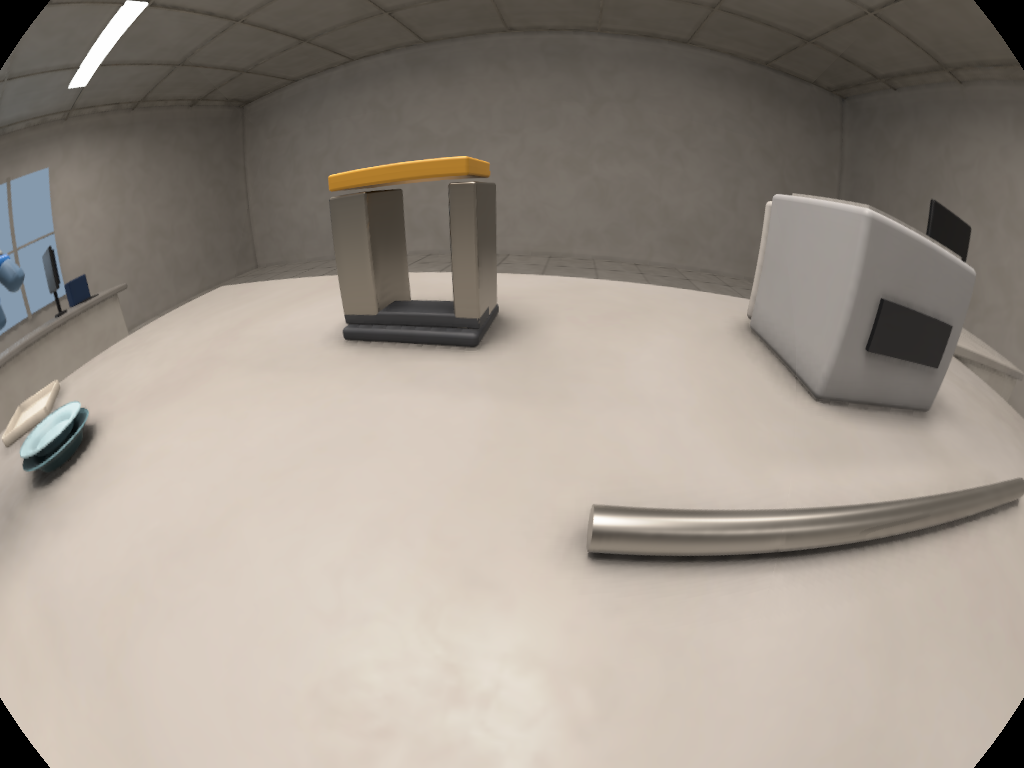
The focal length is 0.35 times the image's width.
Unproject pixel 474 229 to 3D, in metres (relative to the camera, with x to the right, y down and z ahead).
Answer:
(-0.032, -0.130, 0.284)

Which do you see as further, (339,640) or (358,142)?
(358,142)

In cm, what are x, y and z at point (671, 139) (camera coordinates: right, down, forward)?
(212.5, -325.8, 373.0)

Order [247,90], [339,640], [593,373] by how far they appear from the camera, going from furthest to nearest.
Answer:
[247,90] → [593,373] → [339,640]

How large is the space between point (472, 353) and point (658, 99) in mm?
5266

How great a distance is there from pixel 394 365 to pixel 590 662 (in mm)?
268

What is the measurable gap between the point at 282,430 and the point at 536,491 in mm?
182

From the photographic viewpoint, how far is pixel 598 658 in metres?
0.105

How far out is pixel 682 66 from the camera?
3.120m

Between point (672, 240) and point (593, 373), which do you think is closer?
point (593, 373)

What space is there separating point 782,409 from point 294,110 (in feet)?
23.574

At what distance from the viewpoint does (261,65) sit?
2773mm

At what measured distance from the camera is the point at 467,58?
3549 millimetres

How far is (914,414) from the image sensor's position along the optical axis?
0.727 ft

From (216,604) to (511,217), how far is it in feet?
17.087

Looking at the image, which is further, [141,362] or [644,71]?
[644,71]

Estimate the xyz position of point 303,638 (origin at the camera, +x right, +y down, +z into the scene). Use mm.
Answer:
(-84, 103, 104)

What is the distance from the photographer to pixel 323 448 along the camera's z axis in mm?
208

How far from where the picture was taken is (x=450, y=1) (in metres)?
2.349

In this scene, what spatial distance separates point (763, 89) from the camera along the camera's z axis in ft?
9.691

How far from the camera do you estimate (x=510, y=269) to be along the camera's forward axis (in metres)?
4.088

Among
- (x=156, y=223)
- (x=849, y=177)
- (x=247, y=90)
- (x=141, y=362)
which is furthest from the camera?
(x=247, y=90)

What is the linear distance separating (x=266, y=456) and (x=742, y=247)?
5.718m
